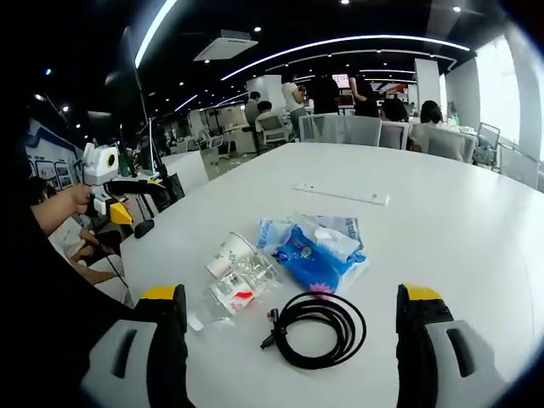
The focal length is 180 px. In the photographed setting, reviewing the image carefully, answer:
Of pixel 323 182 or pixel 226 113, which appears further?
pixel 226 113

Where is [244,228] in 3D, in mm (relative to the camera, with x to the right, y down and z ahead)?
(-107, 53, 458)

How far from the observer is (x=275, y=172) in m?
0.770

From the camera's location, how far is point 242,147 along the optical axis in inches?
178.63

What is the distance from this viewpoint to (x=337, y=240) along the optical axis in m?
0.271

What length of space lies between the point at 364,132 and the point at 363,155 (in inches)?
12.69

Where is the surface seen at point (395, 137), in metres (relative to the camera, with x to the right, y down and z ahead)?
(0.833, -0.536, 1.101)

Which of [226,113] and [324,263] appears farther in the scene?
[226,113]

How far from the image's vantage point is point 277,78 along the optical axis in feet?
15.056

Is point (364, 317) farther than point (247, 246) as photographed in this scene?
No

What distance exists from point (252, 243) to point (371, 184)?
414mm

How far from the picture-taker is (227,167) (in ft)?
12.638

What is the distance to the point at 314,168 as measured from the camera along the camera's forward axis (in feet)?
2.414

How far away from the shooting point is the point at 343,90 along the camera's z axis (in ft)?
8.508

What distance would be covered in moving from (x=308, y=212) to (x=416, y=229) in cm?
27.8

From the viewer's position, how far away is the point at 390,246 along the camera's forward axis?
313mm

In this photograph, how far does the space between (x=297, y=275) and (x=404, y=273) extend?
0.193 m
